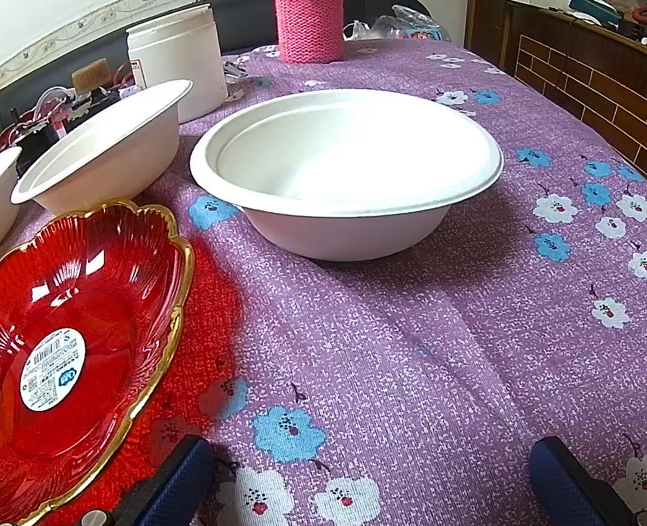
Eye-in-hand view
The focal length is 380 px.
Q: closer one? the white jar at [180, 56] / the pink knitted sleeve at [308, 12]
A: the white jar
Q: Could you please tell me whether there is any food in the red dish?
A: No, the red dish has no food in it.
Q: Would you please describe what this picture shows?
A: A white bowl sits on a purple floral tablecloth, with a gold-rimmed red dish, more white bowls, a white container and a pink knitted item around it, and gripper tips at the bottom edge.
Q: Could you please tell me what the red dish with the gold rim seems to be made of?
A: It seems to be made of translucent red glass or plastic.
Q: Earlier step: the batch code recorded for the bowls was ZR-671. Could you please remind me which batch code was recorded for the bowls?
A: The batch code recorded for the bowls was ZR-671.
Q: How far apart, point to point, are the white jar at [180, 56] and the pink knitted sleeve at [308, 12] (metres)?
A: 0.169 m
